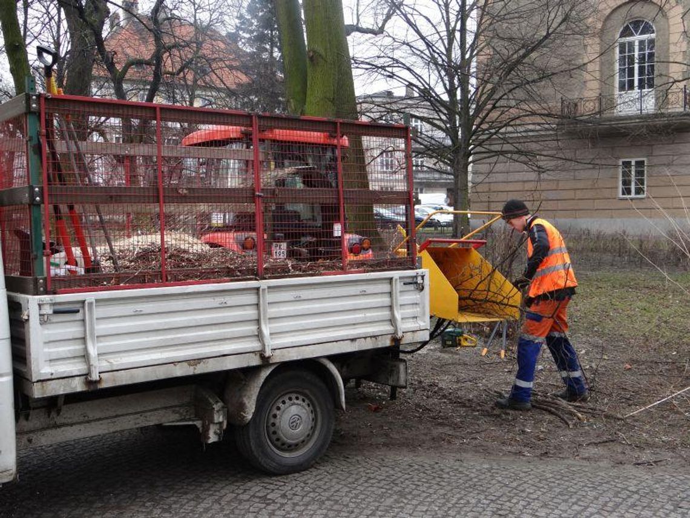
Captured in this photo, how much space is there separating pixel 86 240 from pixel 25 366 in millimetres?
804

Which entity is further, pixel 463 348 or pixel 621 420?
pixel 463 348

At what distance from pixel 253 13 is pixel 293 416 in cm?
2297

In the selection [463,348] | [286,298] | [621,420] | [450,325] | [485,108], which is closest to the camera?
[286,298]

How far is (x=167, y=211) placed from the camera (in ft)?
14.1

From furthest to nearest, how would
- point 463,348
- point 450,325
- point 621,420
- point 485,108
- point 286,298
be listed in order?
1. point 485,108
2. point 463,348
3. point 450,325
4. point 621,420
5. point 286,298

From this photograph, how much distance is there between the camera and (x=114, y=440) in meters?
5.59

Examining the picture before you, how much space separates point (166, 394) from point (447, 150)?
1285 centimetres

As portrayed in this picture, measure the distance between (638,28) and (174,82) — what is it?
1539cm

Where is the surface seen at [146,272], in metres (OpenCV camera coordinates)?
(-1.16, 0.08, 4.18)

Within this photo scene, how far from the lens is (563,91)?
21312 millimetres

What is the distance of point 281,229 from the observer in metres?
4.88

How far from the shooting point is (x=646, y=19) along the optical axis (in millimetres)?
21672

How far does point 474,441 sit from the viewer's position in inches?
216

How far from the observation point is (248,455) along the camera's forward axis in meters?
4.64

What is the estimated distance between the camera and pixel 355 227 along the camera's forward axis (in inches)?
213

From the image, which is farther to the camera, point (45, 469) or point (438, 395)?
point (438, 395)

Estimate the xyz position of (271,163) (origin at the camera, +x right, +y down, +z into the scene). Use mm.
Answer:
(-496, -641, 4820)

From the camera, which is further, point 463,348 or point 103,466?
point 463,348

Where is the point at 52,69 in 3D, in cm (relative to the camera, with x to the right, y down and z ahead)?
(-185, -120, 452)

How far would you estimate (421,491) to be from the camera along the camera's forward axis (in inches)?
175

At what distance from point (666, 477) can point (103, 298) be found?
3.73 metres

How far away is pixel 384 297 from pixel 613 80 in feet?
72.7
